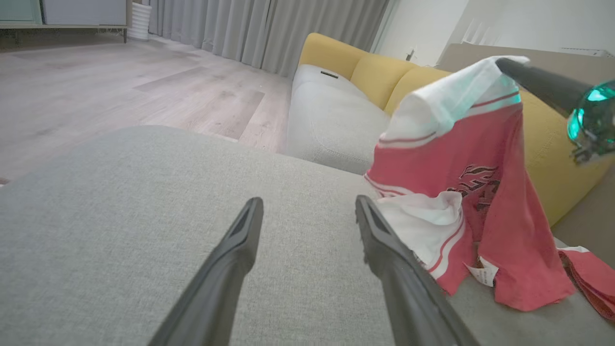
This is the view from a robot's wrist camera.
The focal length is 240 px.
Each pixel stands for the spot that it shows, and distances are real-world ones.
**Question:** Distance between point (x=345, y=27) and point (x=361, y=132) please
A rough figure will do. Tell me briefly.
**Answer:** Around 3152 millimeters.

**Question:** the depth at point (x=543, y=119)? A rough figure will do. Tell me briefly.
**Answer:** Close to 643 millimeters.

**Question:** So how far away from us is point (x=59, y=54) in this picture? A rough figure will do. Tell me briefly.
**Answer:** Roughly 1476 millimeters from the viewpoint.

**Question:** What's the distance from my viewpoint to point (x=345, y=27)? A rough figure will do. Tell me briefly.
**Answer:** About 3202 millimeters.

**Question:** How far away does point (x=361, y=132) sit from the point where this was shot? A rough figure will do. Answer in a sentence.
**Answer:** That's 781 millimeters.

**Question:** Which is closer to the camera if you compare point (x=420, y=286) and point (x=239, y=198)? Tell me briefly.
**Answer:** Point (x=420, y=286).

